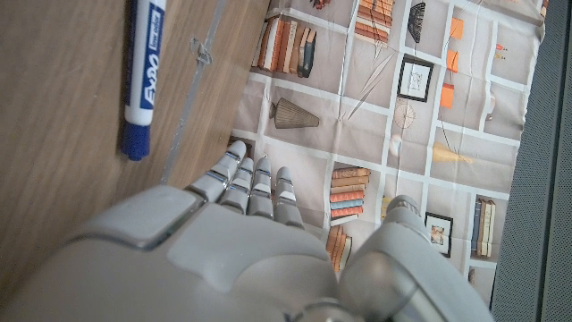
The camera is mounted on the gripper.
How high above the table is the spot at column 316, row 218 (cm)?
It's 26.8 centimeters up.
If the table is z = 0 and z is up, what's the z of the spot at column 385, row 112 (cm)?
Its height is 39.1 centimeters.
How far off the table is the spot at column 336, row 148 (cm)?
Its height is 27.8 centimeters.
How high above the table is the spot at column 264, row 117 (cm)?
It's 7.1 centimeters up.
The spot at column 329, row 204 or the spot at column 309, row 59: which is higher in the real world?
The spot at column 329, row 204 is higher.
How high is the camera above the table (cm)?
It's 11.3 centimeters up.
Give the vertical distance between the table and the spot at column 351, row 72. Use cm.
Its height is 26.6 centimeters.
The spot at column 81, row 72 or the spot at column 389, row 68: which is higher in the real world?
The spot at column 389, row 68 is higher.
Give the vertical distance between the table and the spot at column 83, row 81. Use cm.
Its height is 0.0 centimeters.
